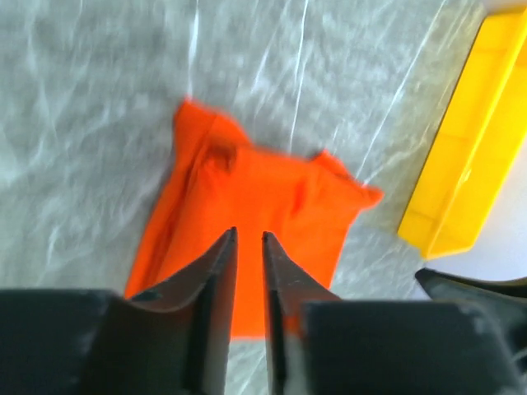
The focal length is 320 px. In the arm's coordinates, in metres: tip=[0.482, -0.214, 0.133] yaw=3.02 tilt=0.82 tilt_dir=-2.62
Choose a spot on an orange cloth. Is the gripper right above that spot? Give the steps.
Orange cloth: at (227, 183)
Going straight down, the gripper lands at: (150, 172)
Offset right in the image ≈ 0.048 m
Offset up in the image ≈ -0.011 m
Image right, in the arm's axes = (cos(yaw), sin(yaw)) = (cos(3.02), sin(3.02)) = (-0.993, 0.121)
Image up, in the arm's axes = (-sin(yaw), cos(yaw)) = (-0.121, -0.993)
Move = offset right × image right + offset up × image up = 0.048 × (-0.993, 0.121) + (-0.011) × (-0.121, -0.993) = (-0.046, 0.017) m
Goal = tip + move = (0.482, -0.214) + (-0.046, 0.017) = (0.436, -0.197) m
Length of the move = √((-0.046)² + 0.017²) = 0.049 m
Lined up (within 0.02 m)? 0.049 ≥ 0.02, so no
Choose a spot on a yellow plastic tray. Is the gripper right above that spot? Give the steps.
Yellow plastic tray: at (483, 125)
Going straight down, the gripper lands at: (150, 172)
Offset right in the image ≈ 0.439 m
Offset up in the image ≈ -0.008 m (as if seen from straight overhead; perspective puts the point's pixel above the landing spot)
Image right, in the arm's axes = (cos(yaw), sin(yaw)) = (cos(3.02), sin(3.02)) = (-0.993, 0.121)
Image up, in the arm's axes = (-sin(yaw), cos(yaw)) = (-0.121, -0.993)
Move = offset right × image right + offset up × image up = 0.439 × (-0.993, 0.121) + (-0.008) × (-0.121, -0.993) = (-0.435, 0.061) m
Goal = tip + move = (0.482, -0.214) + (-0.435, 0.061) = (0.047, -0.153) m
Length of the move = √((-0.435)² + 0.061²) = 0.439 m
Lined up (within 0.02 m)? 0.439 ≥ 0.02, so no
